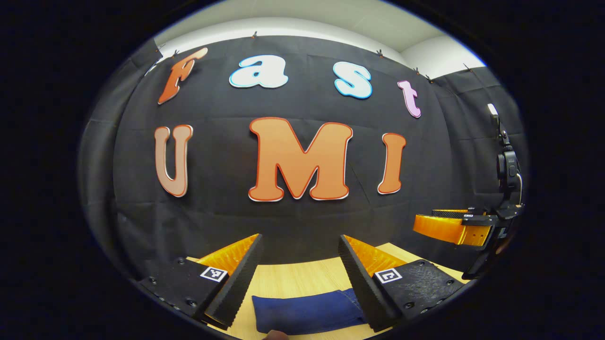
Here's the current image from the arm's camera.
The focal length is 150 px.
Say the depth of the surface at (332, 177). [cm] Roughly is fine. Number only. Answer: 51
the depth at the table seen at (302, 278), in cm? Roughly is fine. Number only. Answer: 50
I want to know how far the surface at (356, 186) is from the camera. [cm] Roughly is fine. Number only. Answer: 55
